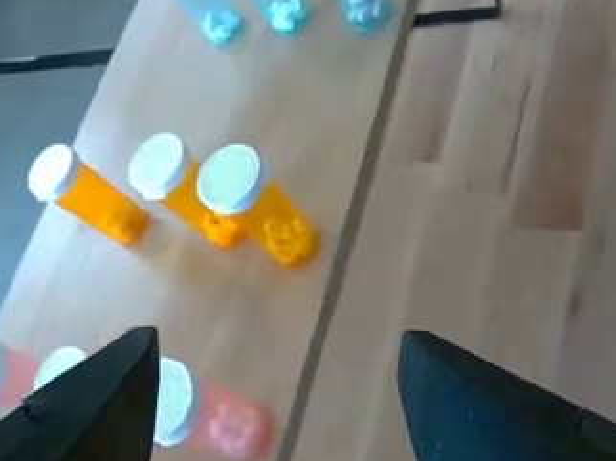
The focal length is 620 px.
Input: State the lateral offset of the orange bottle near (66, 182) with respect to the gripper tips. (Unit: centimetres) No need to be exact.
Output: Looks like 9 centimetres left.
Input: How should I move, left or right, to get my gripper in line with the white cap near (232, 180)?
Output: That's left.
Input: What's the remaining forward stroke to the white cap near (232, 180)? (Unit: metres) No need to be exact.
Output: The white cap near (232, 180) is 0.12 metres ahead.
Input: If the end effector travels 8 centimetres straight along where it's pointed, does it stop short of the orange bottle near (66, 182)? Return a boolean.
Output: True
